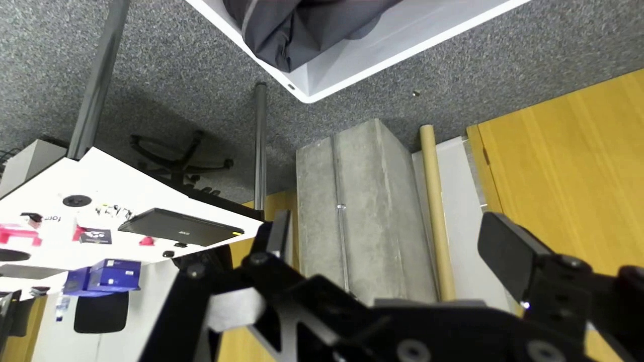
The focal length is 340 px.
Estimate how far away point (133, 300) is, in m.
3.35
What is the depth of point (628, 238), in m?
1.54
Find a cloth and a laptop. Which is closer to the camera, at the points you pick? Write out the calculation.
Cloth: at (312, 30), depth ~ 46.3 cm
Laptop: at (181, 227), depth ~ 121.8 cm
Depths: 46.3 < 121.8
Closer: cloth
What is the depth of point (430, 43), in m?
0.52
